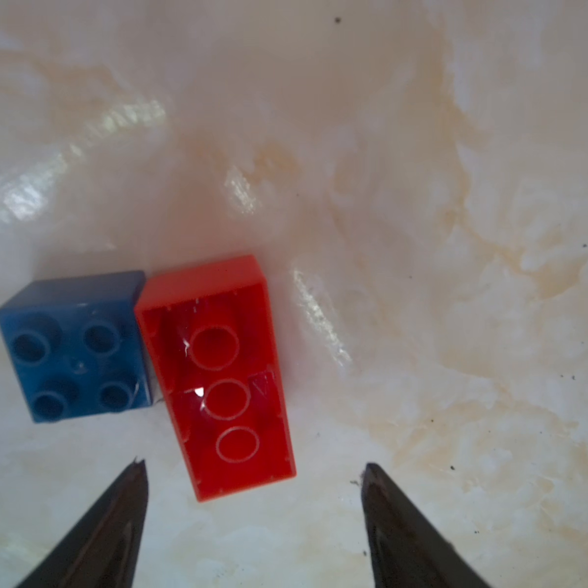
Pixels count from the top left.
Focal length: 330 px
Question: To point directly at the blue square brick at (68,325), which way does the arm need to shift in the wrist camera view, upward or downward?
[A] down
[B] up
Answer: [B] up

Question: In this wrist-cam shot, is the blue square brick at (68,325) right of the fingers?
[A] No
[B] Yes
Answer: [A] No

